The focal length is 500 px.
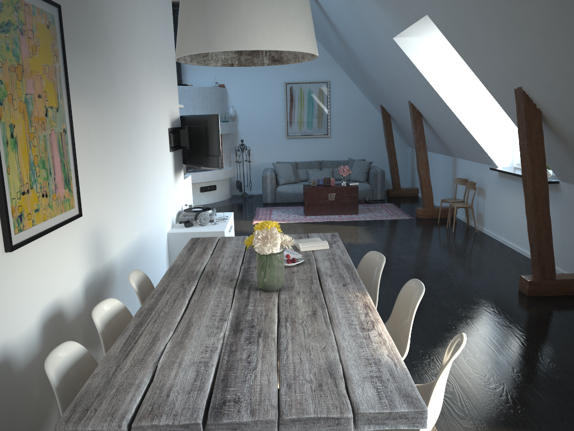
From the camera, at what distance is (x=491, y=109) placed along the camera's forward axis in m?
6.33

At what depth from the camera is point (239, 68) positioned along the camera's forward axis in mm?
10570

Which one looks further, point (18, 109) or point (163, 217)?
point (163, 217)

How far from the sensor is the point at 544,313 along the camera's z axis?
4143 mm

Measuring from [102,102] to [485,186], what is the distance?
5.33 meters

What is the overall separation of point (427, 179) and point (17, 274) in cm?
672

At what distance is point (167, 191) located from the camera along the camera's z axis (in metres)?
5.32

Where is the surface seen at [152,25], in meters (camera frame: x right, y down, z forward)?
(-1.33, -1.87, 4.91)

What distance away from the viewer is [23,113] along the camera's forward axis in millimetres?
2310

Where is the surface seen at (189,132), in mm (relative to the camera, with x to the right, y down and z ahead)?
(-1185, -1014, 6056)

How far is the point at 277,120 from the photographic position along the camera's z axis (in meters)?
10.8

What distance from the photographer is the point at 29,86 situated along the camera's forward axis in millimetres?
2368

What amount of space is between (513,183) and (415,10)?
252 centimetres

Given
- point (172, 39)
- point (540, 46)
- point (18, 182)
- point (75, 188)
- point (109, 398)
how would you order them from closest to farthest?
point (109, 398) → point (18, 182) → point (75, 188) → point (540, 46) → point (172, 39)

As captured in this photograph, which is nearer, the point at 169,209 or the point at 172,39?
the point at 169,209

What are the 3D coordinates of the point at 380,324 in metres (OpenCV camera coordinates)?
(0.40, 0.47, 2.14)

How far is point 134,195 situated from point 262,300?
6.89 feet

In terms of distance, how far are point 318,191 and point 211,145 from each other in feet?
10.2

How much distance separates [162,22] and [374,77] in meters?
4.36

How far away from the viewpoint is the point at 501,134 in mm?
6387

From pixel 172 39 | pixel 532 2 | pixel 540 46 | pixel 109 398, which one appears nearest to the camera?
pixel 109 398

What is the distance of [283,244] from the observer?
2.53 metres

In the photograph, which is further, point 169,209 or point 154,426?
point 169,209
